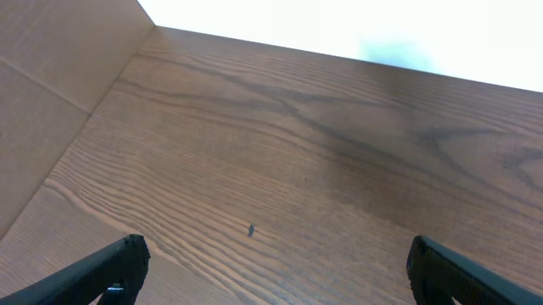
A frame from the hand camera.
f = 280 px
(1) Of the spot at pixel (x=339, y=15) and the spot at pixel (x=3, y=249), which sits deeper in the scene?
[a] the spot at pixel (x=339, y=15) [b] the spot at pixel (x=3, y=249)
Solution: b
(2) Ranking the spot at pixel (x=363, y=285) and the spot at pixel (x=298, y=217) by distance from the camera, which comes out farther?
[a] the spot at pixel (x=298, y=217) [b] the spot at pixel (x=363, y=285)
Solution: a
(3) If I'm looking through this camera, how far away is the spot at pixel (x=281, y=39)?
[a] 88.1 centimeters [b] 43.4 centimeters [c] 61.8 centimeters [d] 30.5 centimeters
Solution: b
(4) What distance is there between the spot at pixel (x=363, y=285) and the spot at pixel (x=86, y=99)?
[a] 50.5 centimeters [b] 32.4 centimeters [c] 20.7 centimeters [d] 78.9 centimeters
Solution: a
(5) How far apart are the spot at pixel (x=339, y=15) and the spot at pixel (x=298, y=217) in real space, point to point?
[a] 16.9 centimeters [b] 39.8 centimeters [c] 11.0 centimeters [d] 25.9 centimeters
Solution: d
